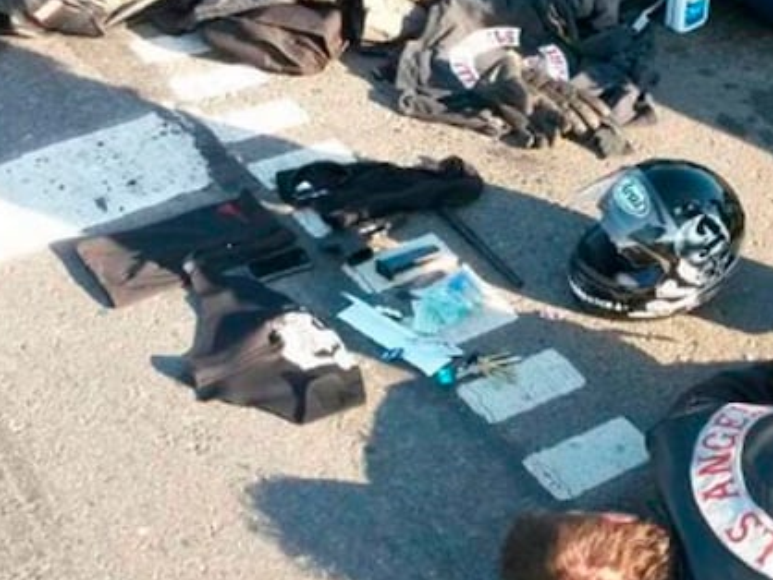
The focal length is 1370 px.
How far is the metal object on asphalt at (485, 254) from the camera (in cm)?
387.7
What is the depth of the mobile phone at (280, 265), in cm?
370.3
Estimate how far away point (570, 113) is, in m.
4.36
